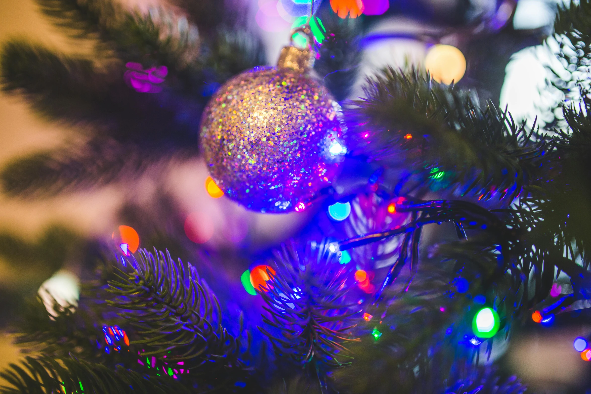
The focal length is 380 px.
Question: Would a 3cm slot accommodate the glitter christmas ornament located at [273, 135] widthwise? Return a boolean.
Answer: False

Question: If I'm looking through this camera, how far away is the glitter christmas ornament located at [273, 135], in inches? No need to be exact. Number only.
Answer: 6

